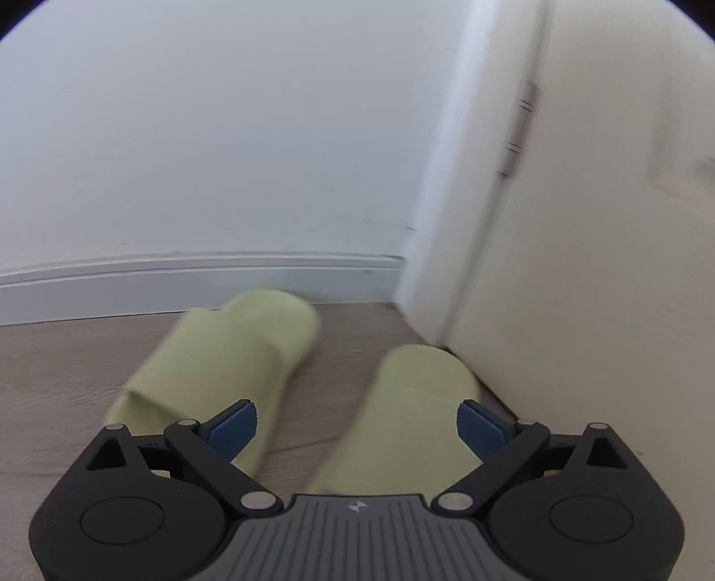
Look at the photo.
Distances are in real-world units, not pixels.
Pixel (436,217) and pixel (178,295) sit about 307 millimetres from each other.
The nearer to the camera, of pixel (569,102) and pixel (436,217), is pixel (569,102).
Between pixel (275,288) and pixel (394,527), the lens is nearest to pixel (394,527).
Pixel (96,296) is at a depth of 267 millimetres.
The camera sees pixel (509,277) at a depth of 297 millimetres.
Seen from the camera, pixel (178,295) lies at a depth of 317 millimetres.
